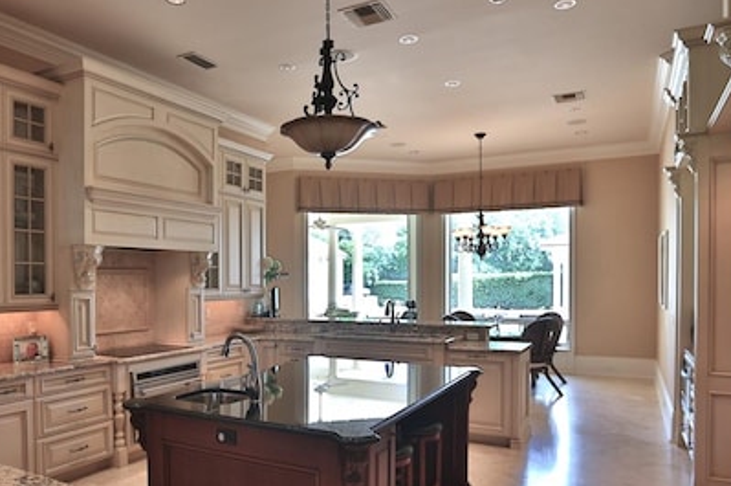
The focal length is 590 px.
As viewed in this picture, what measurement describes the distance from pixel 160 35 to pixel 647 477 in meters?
4.86

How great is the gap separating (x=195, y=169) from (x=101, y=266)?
1.22 meters

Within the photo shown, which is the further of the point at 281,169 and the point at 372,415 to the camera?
the point at 281,169

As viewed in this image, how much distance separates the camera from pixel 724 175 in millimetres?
4420

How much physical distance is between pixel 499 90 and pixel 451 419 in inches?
140

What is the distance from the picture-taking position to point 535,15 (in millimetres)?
4541

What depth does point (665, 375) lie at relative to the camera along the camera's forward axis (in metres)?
6.85

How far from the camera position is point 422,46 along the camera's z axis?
4970 mm

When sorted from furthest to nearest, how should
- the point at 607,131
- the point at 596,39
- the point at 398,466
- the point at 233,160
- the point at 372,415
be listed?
the point at 607,131 → the point at 233,160 → the point at 596,39 → the point at 398,466 → the point at 372,415

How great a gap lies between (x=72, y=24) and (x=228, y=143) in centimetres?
207

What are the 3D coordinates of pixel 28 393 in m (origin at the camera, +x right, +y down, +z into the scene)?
(-2.27, 1.01, 3.65)

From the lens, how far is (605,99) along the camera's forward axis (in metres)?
6.84

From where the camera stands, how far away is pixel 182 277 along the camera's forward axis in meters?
5.27

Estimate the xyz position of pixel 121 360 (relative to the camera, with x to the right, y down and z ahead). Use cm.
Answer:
(-190, 91, 433)

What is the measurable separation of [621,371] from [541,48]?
5.63 metres

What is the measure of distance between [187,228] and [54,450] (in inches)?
84.9

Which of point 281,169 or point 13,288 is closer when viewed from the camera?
point 13,288

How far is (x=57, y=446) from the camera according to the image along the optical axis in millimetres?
3795

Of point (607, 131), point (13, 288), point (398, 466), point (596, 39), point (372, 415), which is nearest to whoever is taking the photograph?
point (372, 415)

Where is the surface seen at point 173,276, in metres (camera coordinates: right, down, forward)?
(-1.80, 0.31, 5.34)

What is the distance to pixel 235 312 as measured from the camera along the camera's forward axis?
252 inches

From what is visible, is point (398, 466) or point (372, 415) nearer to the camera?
point (372, 415)

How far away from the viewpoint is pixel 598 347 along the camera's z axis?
9248 mm
